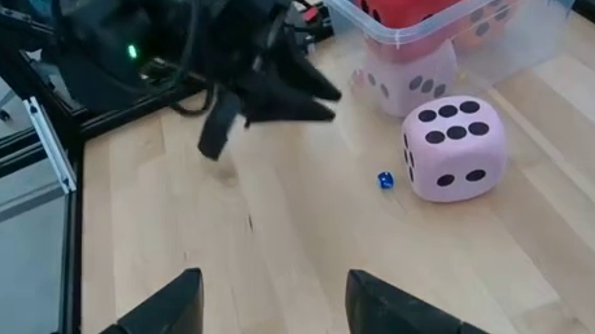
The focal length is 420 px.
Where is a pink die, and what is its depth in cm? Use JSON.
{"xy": [454, 128], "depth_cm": 39.4}
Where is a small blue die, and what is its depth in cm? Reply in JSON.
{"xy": [385, 178], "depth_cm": 47.2}
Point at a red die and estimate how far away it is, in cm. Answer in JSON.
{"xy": [399, 5], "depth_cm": 40.2}
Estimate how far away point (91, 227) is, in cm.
59.1
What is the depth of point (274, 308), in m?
0.436
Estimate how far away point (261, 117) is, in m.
0.343
